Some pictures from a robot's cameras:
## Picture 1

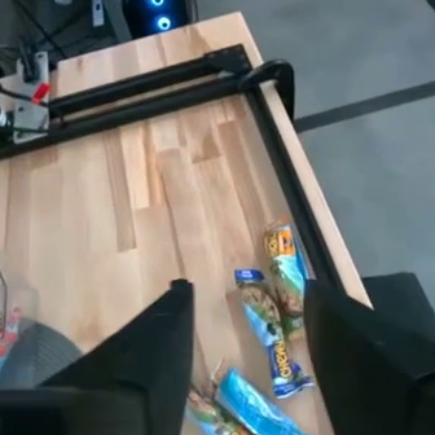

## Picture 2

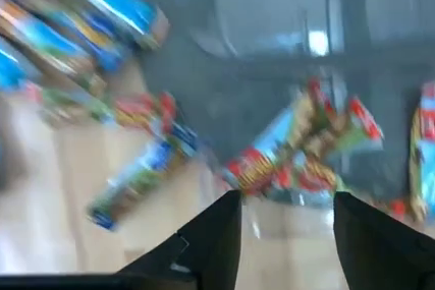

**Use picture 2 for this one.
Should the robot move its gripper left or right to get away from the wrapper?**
Left

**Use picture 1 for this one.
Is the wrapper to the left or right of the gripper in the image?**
Right

